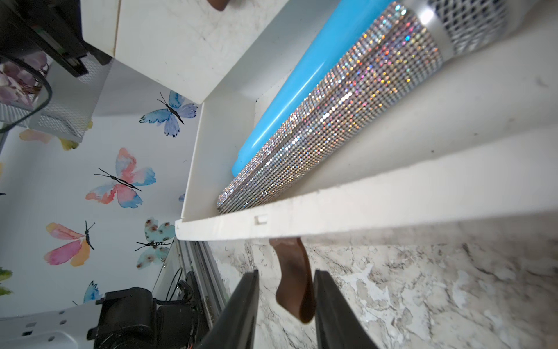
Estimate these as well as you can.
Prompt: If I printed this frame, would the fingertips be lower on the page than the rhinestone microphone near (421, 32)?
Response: Yes.

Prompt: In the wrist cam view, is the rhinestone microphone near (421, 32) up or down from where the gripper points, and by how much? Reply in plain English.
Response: Offset is 3.9 inches up.

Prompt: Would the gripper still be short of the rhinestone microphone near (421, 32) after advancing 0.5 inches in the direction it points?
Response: Yes

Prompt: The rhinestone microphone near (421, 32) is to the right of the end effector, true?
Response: Yes

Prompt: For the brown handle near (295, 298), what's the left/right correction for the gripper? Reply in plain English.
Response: I'd say 0.2 inches right.

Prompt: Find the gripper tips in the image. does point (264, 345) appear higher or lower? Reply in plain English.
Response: Point (264, 345) is lower in the image.

